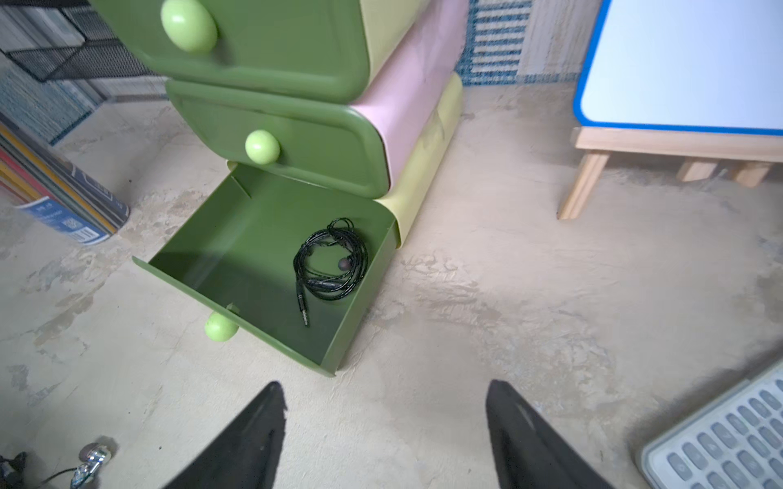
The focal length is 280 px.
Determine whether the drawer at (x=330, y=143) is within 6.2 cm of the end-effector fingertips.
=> no
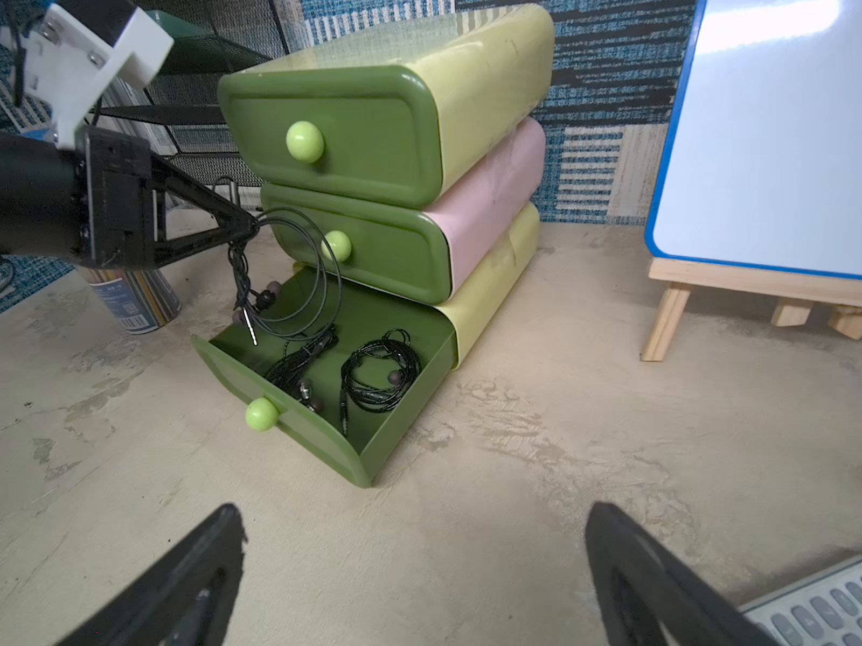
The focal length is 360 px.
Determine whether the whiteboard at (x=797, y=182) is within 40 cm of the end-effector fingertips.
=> yes
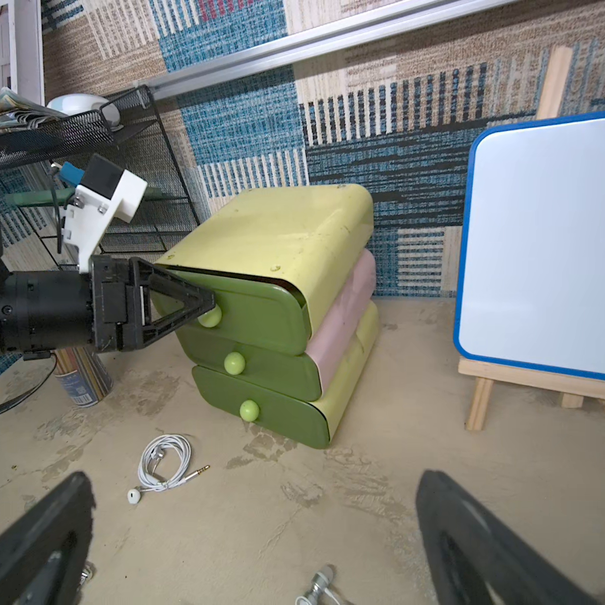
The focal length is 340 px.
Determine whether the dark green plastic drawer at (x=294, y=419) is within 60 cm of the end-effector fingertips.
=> yes
